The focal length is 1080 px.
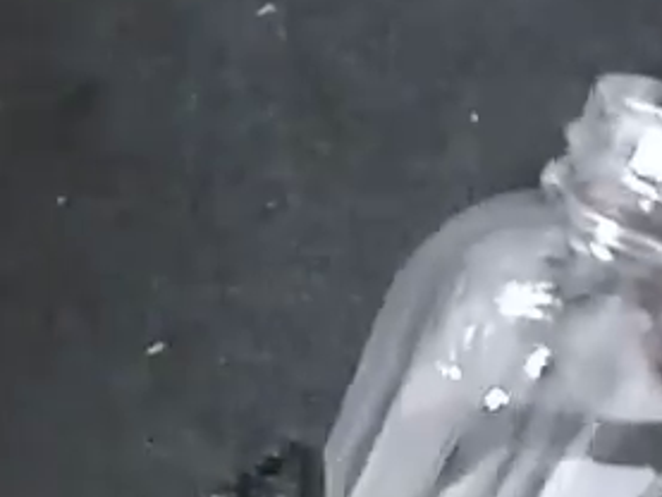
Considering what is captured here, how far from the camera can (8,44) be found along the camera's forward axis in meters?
0.138

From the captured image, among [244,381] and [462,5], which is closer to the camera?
[462,5]

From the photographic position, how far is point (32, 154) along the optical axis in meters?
0.145

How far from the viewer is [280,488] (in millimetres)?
120

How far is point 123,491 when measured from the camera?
170 mm

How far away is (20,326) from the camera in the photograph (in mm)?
158

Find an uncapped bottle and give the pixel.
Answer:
(512,467)

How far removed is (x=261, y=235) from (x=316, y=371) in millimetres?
22

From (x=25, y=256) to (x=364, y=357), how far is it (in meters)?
0.048

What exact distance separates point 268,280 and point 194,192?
15 millimetres

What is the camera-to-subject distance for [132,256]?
15.0 cm

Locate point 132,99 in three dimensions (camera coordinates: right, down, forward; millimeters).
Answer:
(-24, -18, 139)

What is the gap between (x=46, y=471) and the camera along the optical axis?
0.557 ft

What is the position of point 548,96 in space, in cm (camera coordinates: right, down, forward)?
(2.6, -1.8, 13.1)

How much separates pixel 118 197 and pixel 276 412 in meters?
0.038

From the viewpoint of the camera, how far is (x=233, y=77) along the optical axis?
136 millimetres

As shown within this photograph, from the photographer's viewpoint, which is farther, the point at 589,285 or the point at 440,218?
the point at 440,218

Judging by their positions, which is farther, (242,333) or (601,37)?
(242,333)
